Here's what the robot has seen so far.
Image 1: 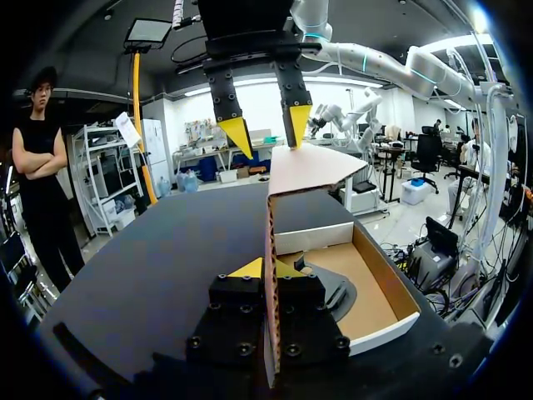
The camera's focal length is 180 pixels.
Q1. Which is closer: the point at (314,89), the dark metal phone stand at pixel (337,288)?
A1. dark metal phone stand at pixel (337,288)

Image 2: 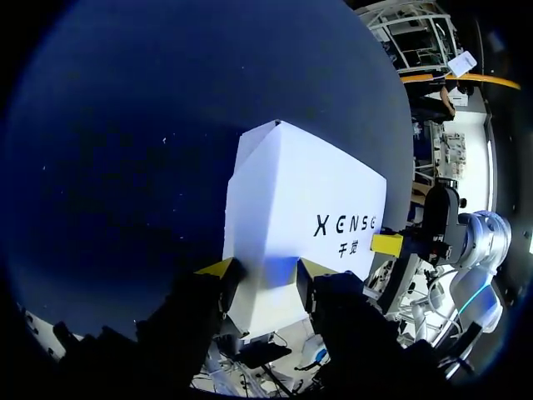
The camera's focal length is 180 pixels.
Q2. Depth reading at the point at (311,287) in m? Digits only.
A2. 0.08

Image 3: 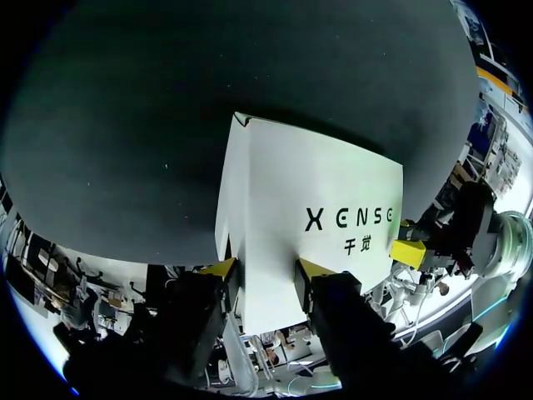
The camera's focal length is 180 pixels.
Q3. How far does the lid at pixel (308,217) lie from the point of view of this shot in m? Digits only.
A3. 0.11

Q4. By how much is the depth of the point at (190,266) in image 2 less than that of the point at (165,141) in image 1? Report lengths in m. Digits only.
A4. 3.83

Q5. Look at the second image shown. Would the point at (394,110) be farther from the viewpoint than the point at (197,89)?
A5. yes

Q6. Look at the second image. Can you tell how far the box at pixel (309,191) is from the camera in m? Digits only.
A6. 0.11

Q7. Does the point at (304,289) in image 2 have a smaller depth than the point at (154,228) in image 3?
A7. yes

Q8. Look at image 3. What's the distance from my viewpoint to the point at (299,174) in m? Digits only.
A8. 0.10

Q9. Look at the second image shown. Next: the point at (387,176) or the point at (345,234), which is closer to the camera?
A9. point at (345,234)

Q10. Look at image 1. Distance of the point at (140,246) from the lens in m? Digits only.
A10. 0.33

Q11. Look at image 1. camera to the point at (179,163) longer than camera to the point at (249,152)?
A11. yes

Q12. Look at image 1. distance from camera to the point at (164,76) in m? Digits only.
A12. 3.49

